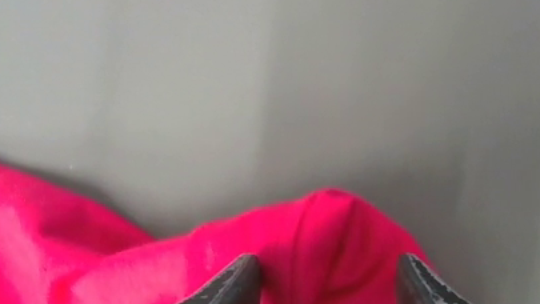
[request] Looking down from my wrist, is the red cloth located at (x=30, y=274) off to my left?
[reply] Yes.
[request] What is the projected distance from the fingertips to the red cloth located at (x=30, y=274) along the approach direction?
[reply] 3.0 centimeters more.
